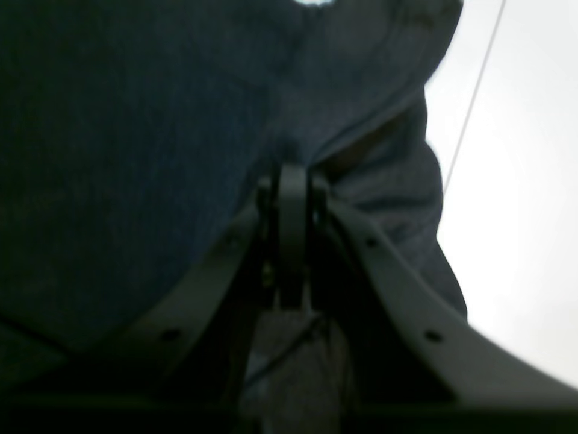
* **camera depth of pixel 53,286:** 241 millimeters
* **pixel 257,214/the dark fabric near 94,150 farther from lens:** the dark fabric near 94,150
* **lens-to-pixel 171,215 distance:** 220 millimeters
* **lens-to-pixel 333,73 distance:** 163 millimeters
* **foreground pick, pixel 282,45 vs pixel 150,34:** pixel 282,45
